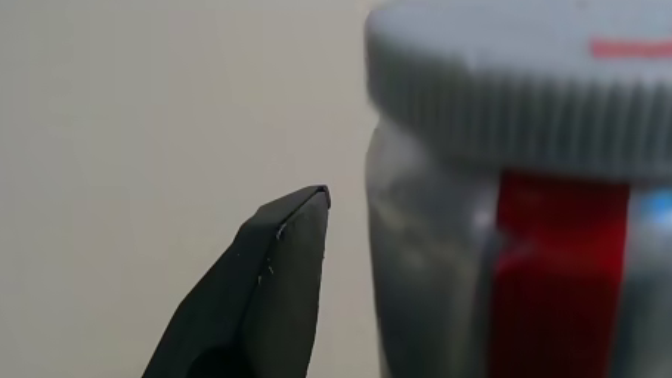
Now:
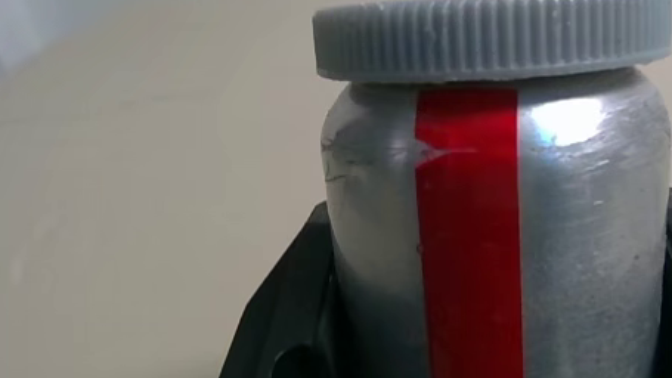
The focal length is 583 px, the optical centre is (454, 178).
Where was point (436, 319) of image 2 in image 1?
moved
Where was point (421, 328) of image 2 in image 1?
moved
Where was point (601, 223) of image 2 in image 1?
moved
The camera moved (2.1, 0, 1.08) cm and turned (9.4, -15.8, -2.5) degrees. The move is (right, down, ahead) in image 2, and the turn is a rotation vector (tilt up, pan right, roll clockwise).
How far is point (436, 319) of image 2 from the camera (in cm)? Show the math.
Match in image 1: it moved, so can't triangulate
Depth ≈ 7.9 cm
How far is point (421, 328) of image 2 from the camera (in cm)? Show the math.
Match in image 1: it moved, so can't triangulate
Depth ≈ 8.0 cm
